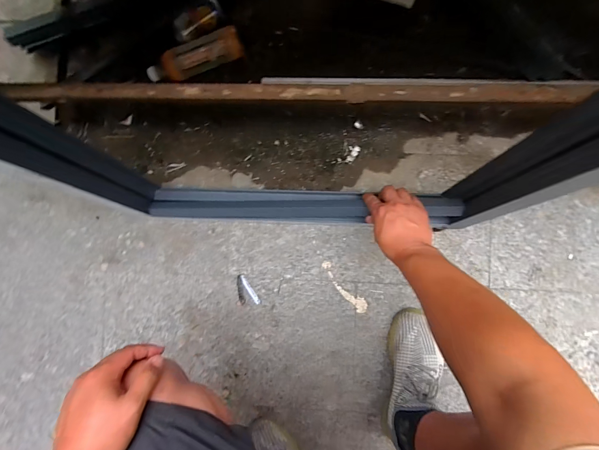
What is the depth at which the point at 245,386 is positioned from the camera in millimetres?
723

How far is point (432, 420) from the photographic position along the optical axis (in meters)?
0.52

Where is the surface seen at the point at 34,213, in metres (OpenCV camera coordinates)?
(-0.650, -0.028, 0.753)

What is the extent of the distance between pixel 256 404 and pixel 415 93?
0.73m

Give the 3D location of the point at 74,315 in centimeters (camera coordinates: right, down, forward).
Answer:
(-54.3, 21.8, 74.3)

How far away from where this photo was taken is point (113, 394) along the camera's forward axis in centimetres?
35.5

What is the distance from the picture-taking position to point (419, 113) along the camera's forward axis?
704 mm

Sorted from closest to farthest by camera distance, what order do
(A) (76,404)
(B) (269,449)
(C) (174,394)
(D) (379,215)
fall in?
(A) (76,404)
(C) (174,394)
(D) (379,215)
(B) (269,449)

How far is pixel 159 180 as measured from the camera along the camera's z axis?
0.74m

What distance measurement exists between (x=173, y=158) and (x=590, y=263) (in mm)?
978

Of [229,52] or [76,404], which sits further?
[229,52]

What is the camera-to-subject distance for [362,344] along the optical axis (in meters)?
0.70

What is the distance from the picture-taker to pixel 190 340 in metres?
0.73

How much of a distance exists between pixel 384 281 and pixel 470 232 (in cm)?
22.3

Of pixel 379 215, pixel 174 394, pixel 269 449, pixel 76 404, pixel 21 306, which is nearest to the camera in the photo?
pixel 76 404

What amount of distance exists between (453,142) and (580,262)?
0.38m

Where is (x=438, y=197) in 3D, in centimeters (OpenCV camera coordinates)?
(29.5, -5.8, 65.3)

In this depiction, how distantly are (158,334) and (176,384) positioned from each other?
0.34 meters

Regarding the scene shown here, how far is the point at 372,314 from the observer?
2.306ft

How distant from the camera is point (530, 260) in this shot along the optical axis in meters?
0.68

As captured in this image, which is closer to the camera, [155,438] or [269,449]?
[155,438]

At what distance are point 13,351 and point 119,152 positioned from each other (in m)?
0.55

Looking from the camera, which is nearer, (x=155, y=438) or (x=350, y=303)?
(x=155, y=438)
